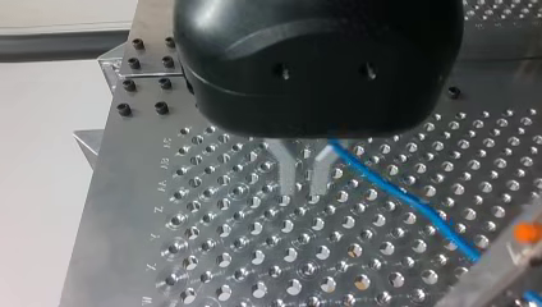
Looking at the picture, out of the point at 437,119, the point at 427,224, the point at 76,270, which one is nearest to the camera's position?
the point at 76,270

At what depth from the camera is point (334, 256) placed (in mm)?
236

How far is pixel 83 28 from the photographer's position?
43.5 cm

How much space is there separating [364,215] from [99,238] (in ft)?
0.56

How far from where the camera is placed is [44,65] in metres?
0.45

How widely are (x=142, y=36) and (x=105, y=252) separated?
230 mm

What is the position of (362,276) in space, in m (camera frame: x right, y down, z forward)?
(0.051, 0.065, 0.228)

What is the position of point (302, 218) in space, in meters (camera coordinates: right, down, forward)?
(0.018, 0.034, 0.253)

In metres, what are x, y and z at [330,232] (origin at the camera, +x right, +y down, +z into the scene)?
(0.035, 0.042, 0.246)

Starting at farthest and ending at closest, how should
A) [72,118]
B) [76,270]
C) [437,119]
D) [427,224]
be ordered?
[72,118] > [437,119] > [427,224] > [76,270]

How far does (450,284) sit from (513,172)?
10.7 cm

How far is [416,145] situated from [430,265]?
97mm

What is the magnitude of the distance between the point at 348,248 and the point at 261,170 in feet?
0.27

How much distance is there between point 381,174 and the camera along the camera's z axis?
0.905 feet

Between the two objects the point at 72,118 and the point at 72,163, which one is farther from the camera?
the point at 72,118

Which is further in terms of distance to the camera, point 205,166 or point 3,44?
point 3,44

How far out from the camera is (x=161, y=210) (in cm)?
25.6

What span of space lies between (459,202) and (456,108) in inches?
3.78

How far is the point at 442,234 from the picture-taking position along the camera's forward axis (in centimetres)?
24.5

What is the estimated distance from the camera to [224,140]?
0.30 meters

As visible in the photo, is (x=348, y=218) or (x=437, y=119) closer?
(x=348, y=218)

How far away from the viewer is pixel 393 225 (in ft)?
0.82

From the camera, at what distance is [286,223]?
0.25m
